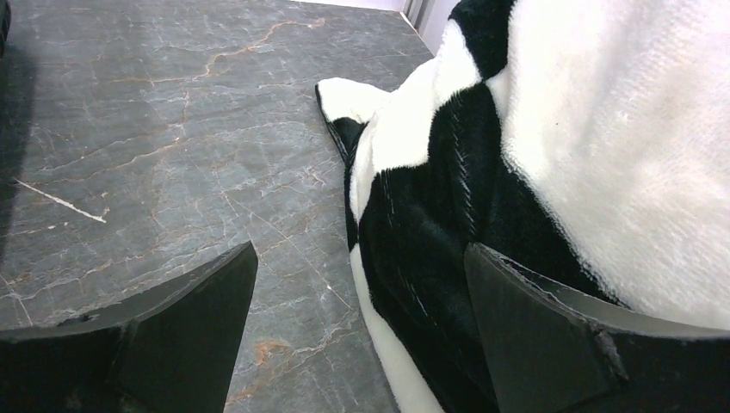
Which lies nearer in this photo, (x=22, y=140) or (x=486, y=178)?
(x=486, y=178)

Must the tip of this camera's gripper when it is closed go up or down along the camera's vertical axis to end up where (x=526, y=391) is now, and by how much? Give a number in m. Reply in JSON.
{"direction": "down", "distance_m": 0.031}

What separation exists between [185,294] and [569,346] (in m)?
0.087

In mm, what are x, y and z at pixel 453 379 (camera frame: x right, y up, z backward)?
(43, -82, -176)

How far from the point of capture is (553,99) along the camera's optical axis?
0.124 meters

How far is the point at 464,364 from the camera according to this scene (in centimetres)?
16.6

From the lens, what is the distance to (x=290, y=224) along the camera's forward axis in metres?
0.267

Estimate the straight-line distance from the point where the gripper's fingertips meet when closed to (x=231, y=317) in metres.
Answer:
0.053

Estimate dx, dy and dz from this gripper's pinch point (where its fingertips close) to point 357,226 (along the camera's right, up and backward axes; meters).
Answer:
(-0.002, 0.005, -0.091)

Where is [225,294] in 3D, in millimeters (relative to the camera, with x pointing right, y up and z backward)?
(-43, -27, -116)

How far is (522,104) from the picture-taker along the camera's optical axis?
0.435 feet

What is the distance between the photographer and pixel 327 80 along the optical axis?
0.356 meters

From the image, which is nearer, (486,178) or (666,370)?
(666,370)

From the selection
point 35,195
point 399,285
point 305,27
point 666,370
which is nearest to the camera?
point 666,370

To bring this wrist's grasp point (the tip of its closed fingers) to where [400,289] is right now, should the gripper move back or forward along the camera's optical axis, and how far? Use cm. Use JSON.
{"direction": "forward", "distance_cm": 4.1}

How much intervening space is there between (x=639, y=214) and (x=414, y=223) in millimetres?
94

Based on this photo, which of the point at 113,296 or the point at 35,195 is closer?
the point at 113,296

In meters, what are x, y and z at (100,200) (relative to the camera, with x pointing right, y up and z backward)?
(-0.174, 0.005, -0.244)

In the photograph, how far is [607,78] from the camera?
0.108 m

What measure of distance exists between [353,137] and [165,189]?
15.1cm

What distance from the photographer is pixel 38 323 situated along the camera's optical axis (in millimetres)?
193

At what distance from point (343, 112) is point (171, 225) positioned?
173 millimetres

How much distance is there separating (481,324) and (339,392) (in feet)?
0.367

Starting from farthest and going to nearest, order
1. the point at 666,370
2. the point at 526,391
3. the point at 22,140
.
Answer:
the point at 22,140
the point at 526,391
the point at 666,370

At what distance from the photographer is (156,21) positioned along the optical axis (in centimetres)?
38.4

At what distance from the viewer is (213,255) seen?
0.239 meters

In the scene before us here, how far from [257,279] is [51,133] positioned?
191mm
